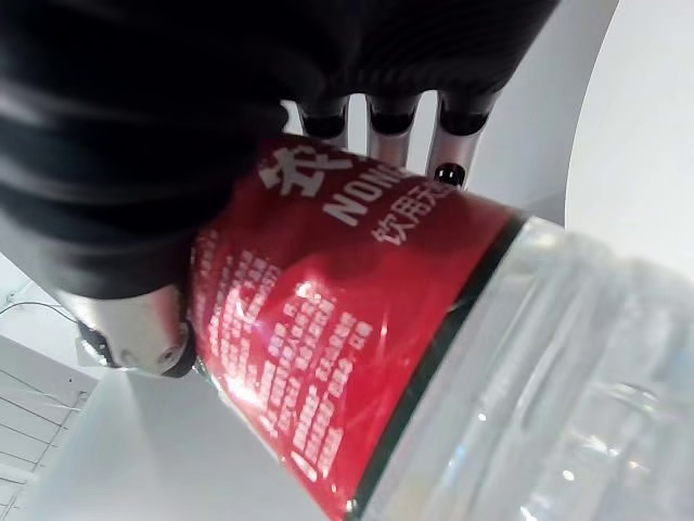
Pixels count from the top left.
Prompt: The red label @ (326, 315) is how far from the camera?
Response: The red label @ (326, 315) appears at a camera distance of 6.0 cm.

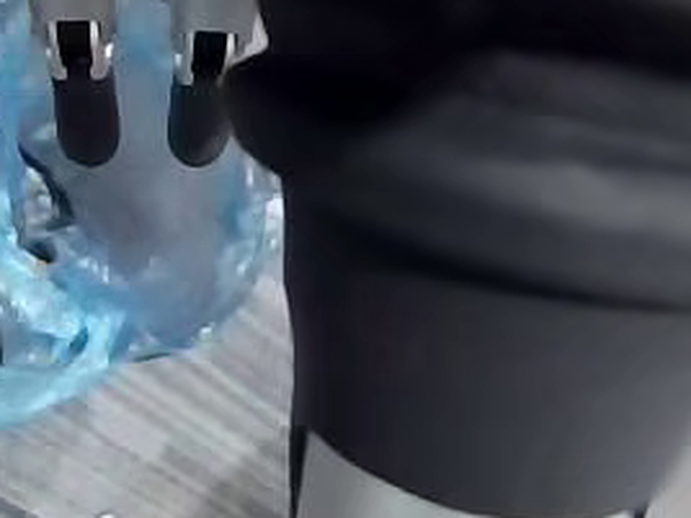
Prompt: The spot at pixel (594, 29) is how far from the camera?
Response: The spot at pixel (594, 29) appears at a camera distance of 5.4 cm.

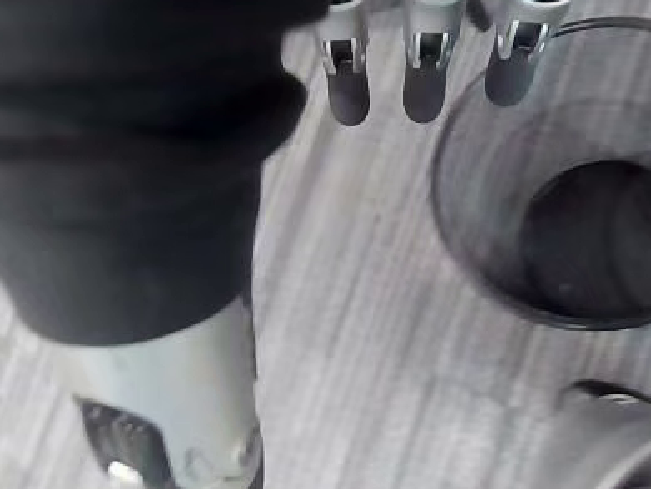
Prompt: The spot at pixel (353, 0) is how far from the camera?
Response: The spot at pixel (353, 0) appears at a camera distance of 11.1 cm.

